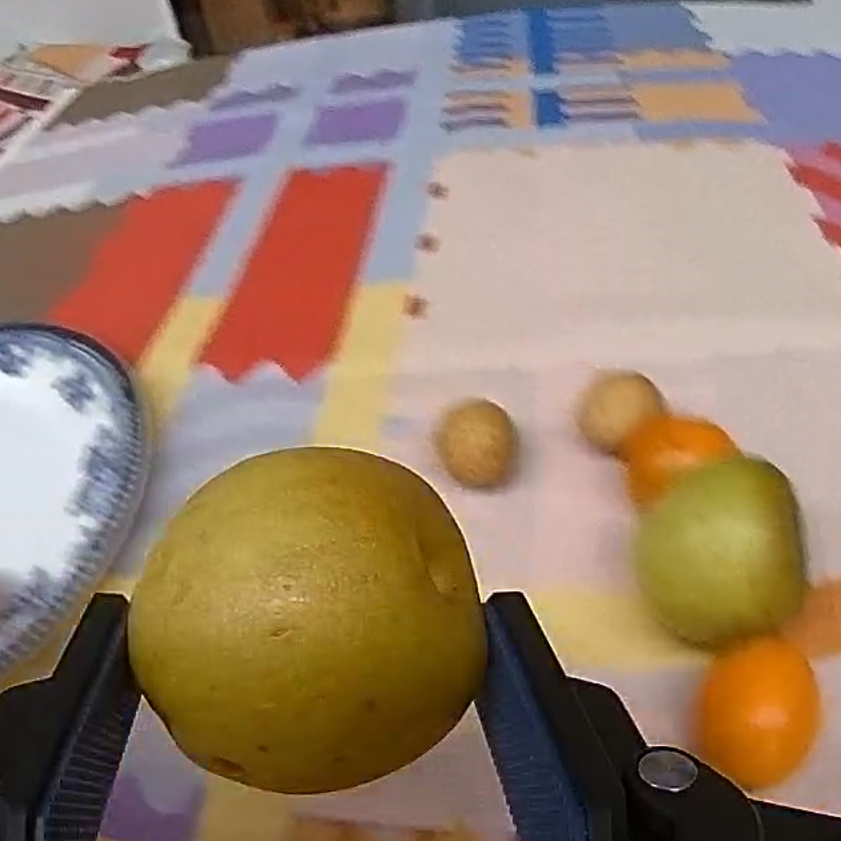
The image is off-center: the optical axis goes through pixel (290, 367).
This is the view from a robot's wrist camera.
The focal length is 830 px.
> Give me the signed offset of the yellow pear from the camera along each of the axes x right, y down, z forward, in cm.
(0.0, 2.6, 9.5)
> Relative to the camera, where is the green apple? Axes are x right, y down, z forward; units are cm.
(9.6, 3.6, 17.2)
